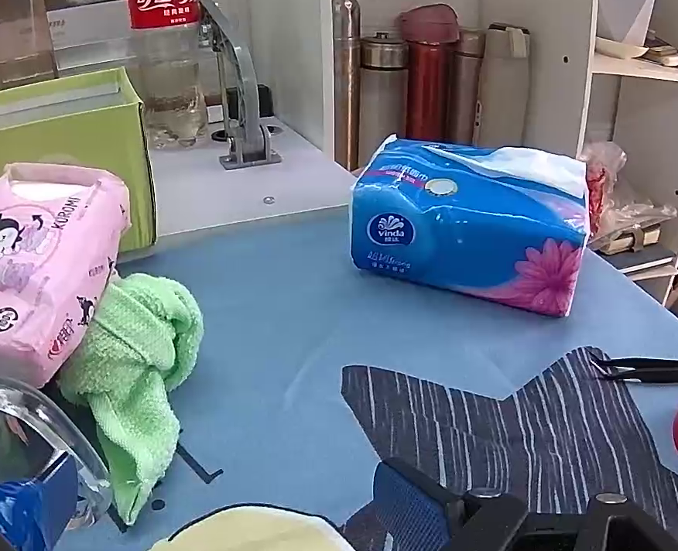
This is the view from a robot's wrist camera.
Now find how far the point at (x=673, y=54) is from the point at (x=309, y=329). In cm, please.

74.5

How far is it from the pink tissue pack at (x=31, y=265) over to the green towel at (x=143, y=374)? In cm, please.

6.4

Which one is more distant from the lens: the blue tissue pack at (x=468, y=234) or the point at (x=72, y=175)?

blue tissue pack at (x=468, y=234)

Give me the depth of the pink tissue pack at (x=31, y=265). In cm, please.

19.8

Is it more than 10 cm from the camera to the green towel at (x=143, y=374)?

yes

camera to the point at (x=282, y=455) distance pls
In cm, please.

22.5

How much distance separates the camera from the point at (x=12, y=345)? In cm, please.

17.4

